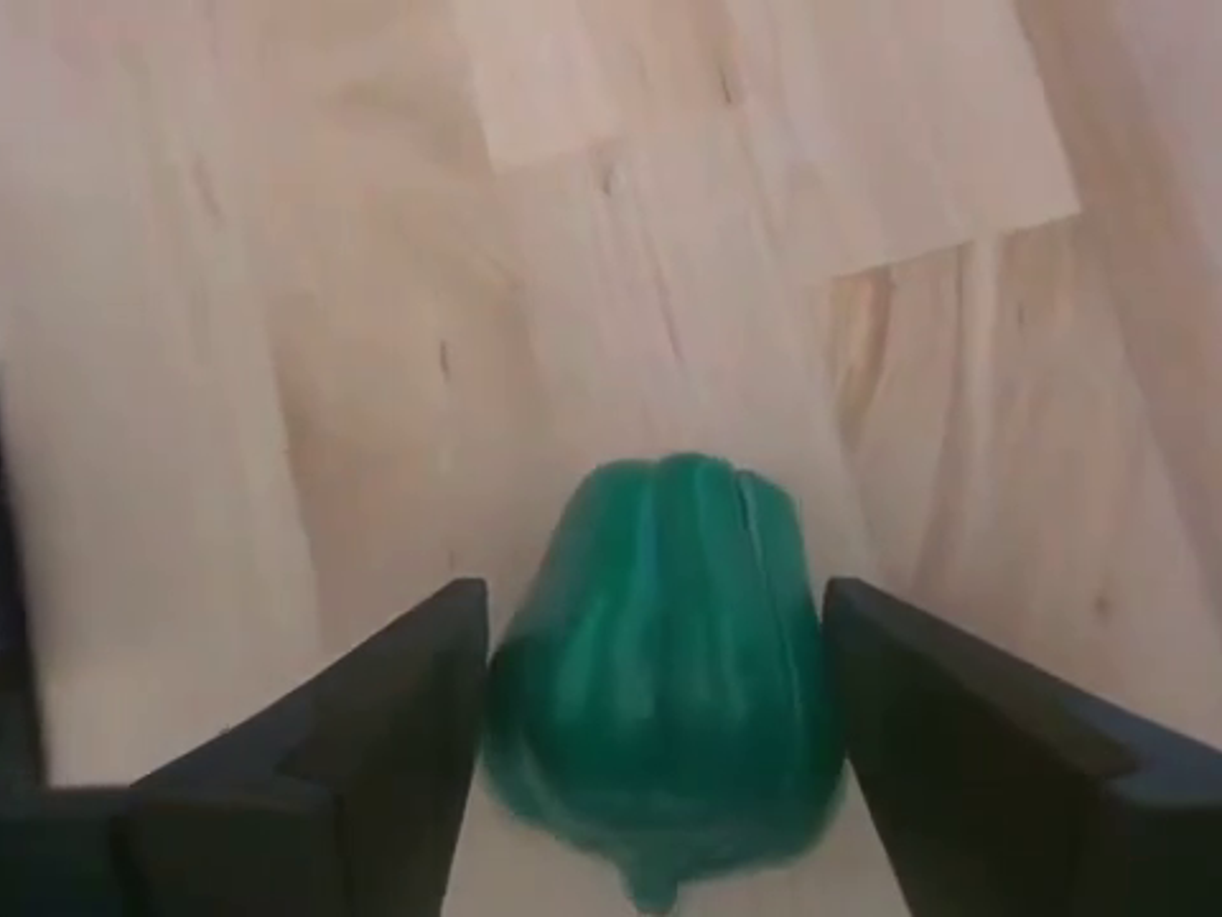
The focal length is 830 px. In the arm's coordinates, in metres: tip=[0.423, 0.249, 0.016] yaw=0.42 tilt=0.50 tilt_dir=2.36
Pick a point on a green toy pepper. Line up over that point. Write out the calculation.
Green toy pepper: pixel (658, 676)
Going straight down, the gripper lands at: (666, 603)
Error right in the image ≈ 0.001 m
Error up in the image ≈ -0.008 m
Image right, in the arm's axes = (cos(yaw), sin(yaw)) = (cos(0.42), sin(0.42)) = (0.913, 0.408)
Image up, in the arm's axes = (-sin(yaw), cos(yaw)) = (-0.408, 0.913)
Move = error right * image right + error up * image up = 0.001 * (0.913, 0.408) + (-0.008) * (-0.408, 0.913) = (0.004, -0.007) m
Goal = tip + move = (0.423, 0.249) + (0.004, -0.007) = (0.427, 0.242) m
Distance to move = sqrt(0.004^2 + (-0.007)^2) = 0.008 m
Already lined up (within 0.02 m)? 0.008 < 0.02, so yes
